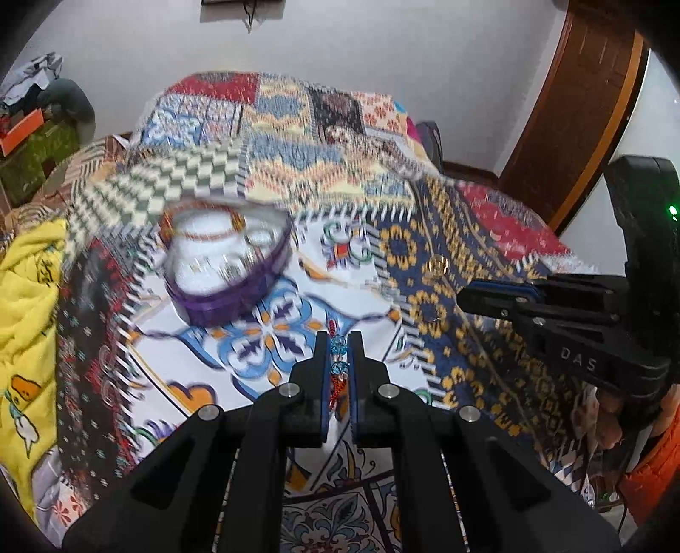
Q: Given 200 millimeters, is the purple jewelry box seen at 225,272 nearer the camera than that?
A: yes
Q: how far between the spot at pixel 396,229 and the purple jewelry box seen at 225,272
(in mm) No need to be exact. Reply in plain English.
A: Somewhere around 162 millimeters.
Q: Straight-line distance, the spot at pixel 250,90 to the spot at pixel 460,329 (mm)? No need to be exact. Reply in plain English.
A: The distance is about 713 millimeters.
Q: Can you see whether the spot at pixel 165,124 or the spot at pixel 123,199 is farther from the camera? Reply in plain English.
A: Looks like the spot at pixel 165,124.
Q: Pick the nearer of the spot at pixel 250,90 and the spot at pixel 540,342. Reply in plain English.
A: The spot at pixel 540,342, I think.
